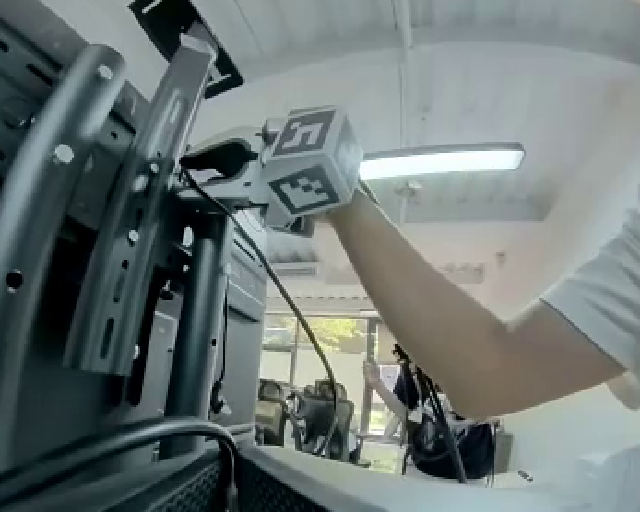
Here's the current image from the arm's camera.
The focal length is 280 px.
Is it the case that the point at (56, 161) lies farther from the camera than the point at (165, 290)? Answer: No
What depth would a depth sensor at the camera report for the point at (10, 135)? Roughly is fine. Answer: Somewhere near 5 inches.
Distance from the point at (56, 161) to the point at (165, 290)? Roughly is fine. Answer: My estimate is 8 inches.
